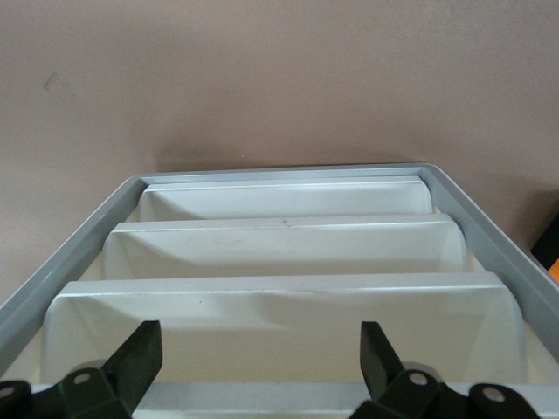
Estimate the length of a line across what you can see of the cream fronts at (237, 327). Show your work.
Physical size: about 25.5 cm
Opposite edges: (43, 327), (523, 327)
Apparent size = 523 - 43 = 480 px
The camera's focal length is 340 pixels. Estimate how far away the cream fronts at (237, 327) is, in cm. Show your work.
Depth = focal length * physical size / apparent size = 340 * 25.5 / 480 = 18.1 cm
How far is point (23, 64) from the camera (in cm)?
28.8
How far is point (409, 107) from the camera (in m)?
0.286
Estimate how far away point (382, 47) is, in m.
0.264
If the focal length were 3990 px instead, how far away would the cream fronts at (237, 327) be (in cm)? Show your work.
Depth = focal length * physical size / apparent size = 3990 * 25.5 / 480 = 212.0 cm
